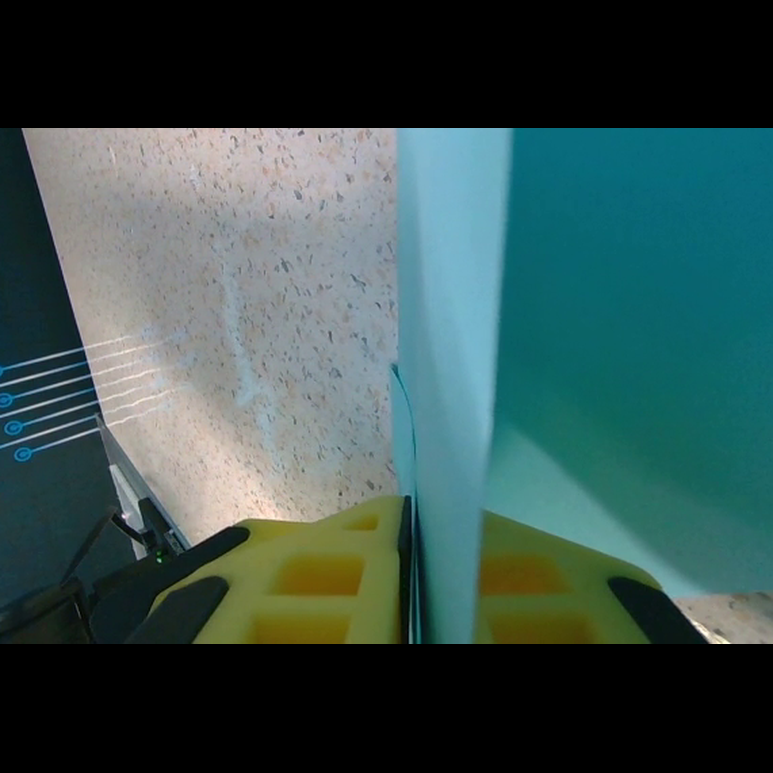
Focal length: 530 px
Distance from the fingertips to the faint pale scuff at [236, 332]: 14.9 cm.
